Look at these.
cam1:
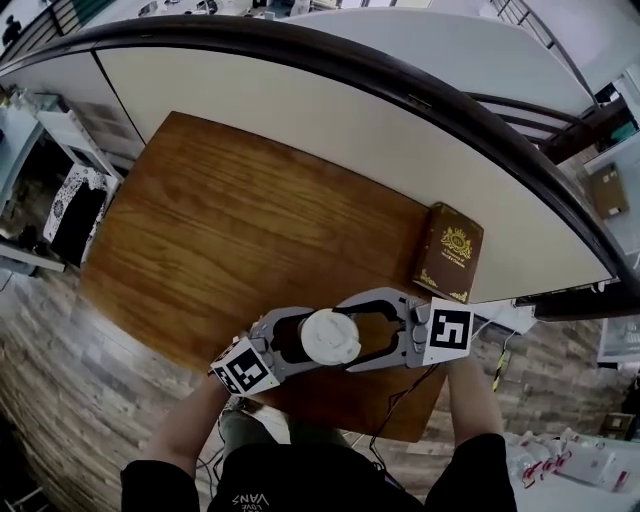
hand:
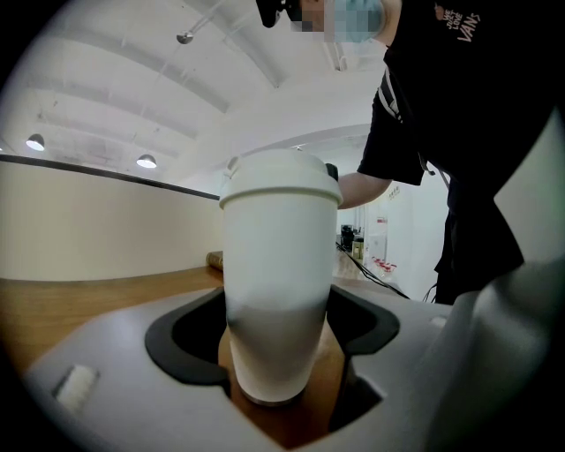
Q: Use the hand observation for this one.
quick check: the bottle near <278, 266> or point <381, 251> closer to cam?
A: The bottle near <278, 266>.
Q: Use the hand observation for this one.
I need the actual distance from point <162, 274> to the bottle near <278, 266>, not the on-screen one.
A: 0.44 m.
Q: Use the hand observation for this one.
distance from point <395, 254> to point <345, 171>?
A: 2.54 m.
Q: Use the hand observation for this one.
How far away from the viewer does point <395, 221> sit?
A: 1.60 m.
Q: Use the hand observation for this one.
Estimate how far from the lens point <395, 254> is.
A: 1.55 m.
